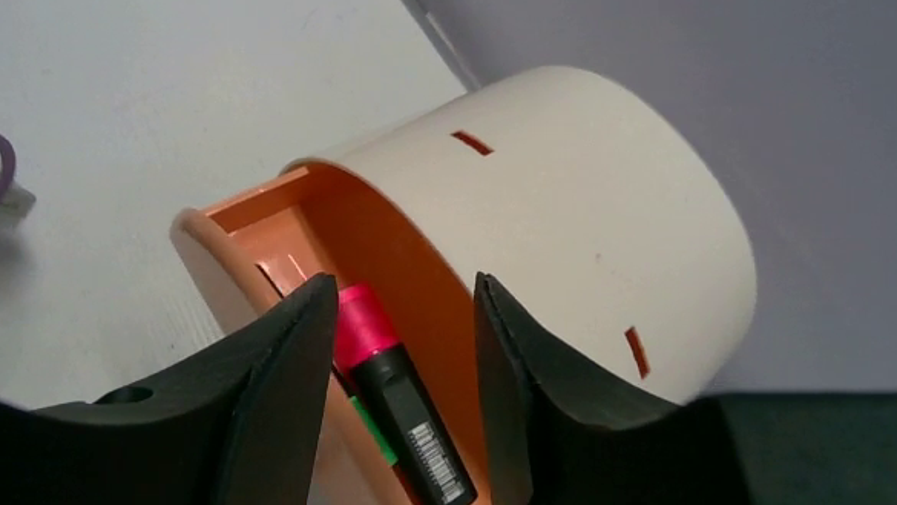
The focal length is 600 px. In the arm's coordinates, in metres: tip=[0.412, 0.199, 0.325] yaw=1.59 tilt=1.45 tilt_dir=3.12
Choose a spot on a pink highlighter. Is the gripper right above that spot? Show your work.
Pink highlighter: pixel (399, 413)
Spot straight below the gripper: (268, 479)
Offset right in the picture ≈ 0.032 m
Offset up in the picture ≈ 0.000 m
Picture right, in the arm's axes = (cos(yaw), sin(yaw)) = (cos(1.59), sin(1.59)) = (-0.019, 1.000)
Picture up, in the arm's axes = (-sin(yaw), cos(yaw)) = (-1.000, -0.019)
Move = offset right * picture right + offset up * picture up = 0.032 * (-0.019, 1.000) + 0.000 * (-1.000, -0.019) = (-0.001, 0.032) m
New position = tip + move = (0.412, 0.199) + (-0.001, 0.032) = (0.411, 0.231) m
Length of the move = sqrt((-0.001)^2 + 0.032^2) = 0.032 m
Lined up (within 0.02 m)? 0.032 >= 0.02, so no
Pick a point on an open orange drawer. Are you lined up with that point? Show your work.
Open orange drawer: pixel (230, 252)
Spot straight below the gripper: (268, 479)
Offset right in the picture ≈ -0.045 m
Offset up in the picture ≈ 0.040 m
Picture right, in the arm's axes = (cos(yaw), sin(yaw)) = (cos(1.59), sin(1.59)) = (-0.019, 1.000)
Picture up, in the arm's axes = (-sin(yaw), cos(yaw)) = (-1.000, -0.019)
Move = offset right * picture right + offset up * picture up = -0.045 * (-0.019, 1.000) + 0.040 * (-1.000, -0.019) = (-0.039, -0.046) m
New position = tip + move = (0.412, 0.199) + (-0.039, -0.046) = (0.373, 0.153) m
Length of the move = sqrt((-0.039)^2 + (-0.046)^2) = 0.060 m
Lined up (within 0.02 m)? 0.060 >= 0.02, so no
